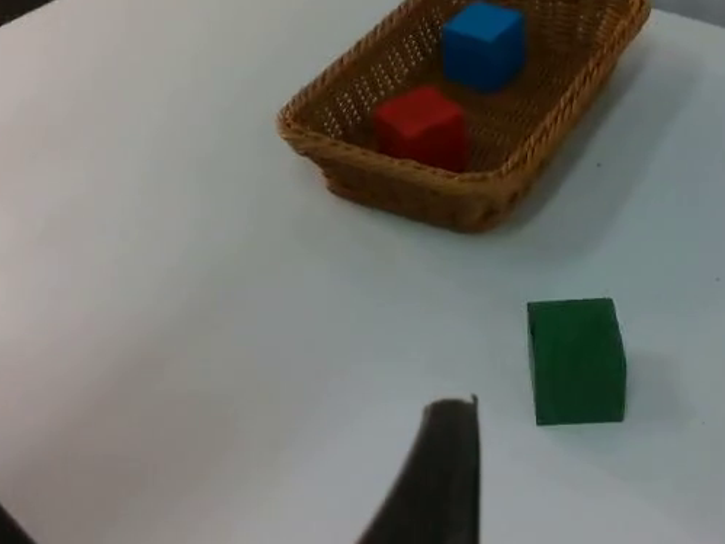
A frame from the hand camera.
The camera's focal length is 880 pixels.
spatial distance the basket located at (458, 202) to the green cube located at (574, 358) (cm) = 16.0
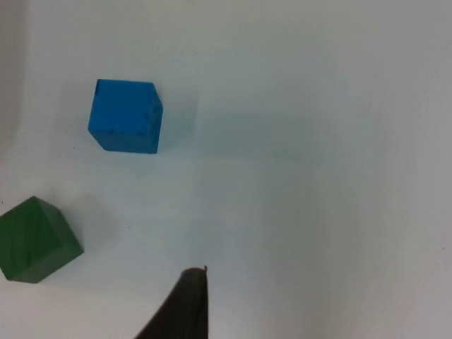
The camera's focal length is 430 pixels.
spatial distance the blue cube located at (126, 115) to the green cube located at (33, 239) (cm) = 12.6
